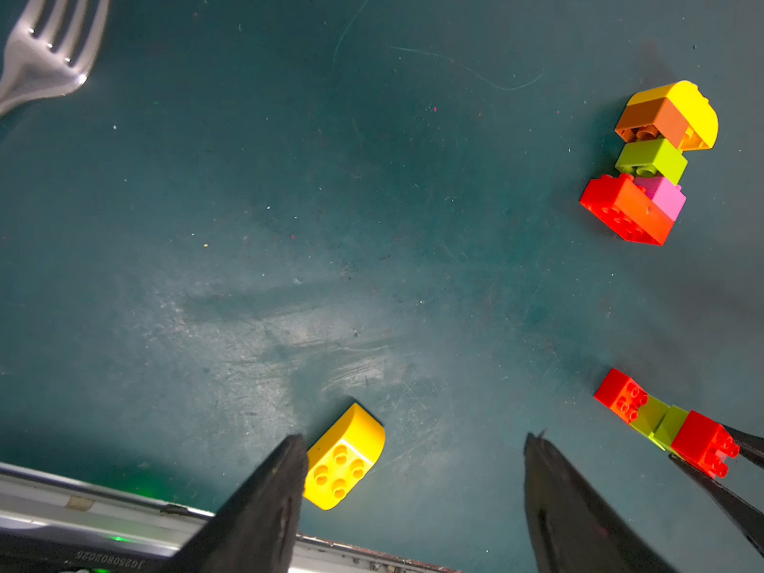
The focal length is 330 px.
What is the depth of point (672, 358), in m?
0.321
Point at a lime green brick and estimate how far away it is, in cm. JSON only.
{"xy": [650, 158], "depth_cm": 22.3}
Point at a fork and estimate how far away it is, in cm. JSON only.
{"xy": [43, 69], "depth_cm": 14.2}
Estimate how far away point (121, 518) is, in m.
0.192
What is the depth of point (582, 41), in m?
0.225
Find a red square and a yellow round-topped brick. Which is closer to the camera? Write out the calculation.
Red square: at (621, 394), depth ~ 28.2 cm
Yellow round-topped brick: at (343, 455), depth ~ 20.2 cm
Compare the depths: 20.2 < 28.2
Closer to the camera: yellow round-topped brick
